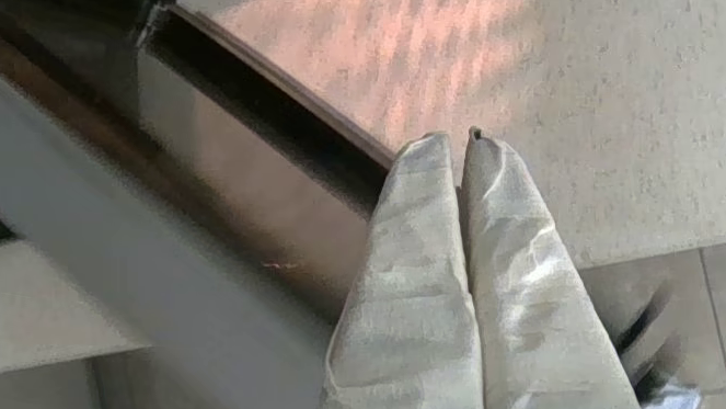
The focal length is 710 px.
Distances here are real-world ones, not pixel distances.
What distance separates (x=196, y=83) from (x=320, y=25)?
9.2 centimetres

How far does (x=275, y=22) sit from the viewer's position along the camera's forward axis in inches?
18.28

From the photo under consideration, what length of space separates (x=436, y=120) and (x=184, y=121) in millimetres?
167

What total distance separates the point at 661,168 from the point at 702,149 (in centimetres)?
2.3

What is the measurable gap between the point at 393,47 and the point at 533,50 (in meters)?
0.086

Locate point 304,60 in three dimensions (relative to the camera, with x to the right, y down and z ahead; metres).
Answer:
(-0.037, -0.093, 0.459)

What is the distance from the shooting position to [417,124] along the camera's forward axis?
43.3 cm

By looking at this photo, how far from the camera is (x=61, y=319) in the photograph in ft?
1.809

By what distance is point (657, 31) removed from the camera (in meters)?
0.375

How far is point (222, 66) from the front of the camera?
466mm

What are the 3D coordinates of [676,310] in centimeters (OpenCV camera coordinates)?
(17.5, 5.9, 38.7)

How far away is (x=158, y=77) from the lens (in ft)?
1.567

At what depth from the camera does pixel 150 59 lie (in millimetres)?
480

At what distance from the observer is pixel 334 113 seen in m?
0.454

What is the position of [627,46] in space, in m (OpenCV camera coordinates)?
(0.146, -0.087, 0.382)

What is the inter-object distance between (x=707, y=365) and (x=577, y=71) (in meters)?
0.179

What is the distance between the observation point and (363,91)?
44.5 cm
